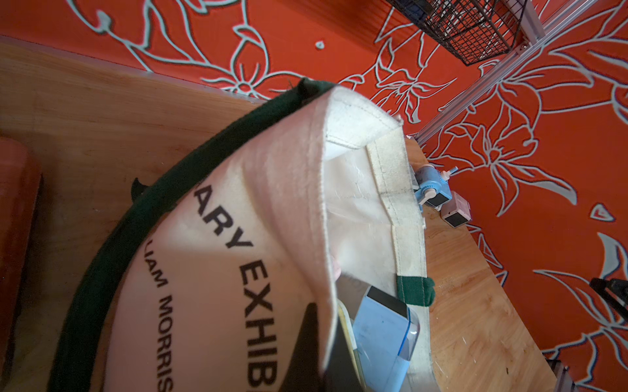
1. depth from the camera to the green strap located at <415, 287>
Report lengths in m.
0.242
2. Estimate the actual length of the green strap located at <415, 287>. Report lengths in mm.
42
